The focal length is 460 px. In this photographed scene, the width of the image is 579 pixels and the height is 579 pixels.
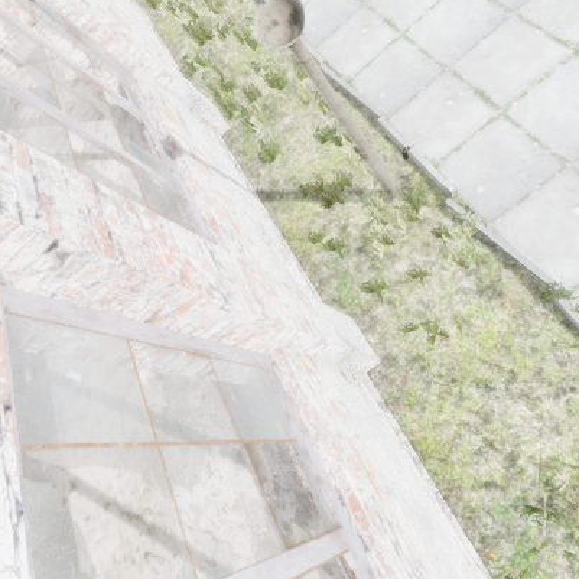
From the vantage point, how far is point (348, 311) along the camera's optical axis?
18.1 feet

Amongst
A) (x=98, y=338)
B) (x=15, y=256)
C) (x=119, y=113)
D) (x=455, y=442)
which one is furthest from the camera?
(x=119, y=113)

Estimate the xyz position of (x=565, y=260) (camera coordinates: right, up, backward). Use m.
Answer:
(2.69, 0.30, -4.52)

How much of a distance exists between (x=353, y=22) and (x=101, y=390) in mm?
6171

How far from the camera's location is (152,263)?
7.74ft

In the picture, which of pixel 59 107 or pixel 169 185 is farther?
pixel 59 107

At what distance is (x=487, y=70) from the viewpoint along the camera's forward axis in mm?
5340

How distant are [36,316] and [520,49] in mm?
5814

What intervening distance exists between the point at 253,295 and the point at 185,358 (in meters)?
0.62

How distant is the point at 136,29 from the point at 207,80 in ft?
4.69

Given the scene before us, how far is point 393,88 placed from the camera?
596 cm

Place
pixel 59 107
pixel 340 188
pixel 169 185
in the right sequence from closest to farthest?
1. pixel 169 185
2. pixel 340 188
3. pixel 59 107

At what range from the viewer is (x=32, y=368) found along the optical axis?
619 centimetres

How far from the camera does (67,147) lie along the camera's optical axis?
732cm

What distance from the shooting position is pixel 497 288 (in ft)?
15.6

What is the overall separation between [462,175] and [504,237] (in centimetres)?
89

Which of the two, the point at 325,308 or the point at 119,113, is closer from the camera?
the point at 325,308

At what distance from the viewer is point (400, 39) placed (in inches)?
240

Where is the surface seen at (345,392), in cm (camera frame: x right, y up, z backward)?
(50, -88, -424)

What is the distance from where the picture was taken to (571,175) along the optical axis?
466 centimetres

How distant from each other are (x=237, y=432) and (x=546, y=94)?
191 inches

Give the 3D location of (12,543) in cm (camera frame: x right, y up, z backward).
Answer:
(-72, -65, -128)

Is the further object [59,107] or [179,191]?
[59,107]
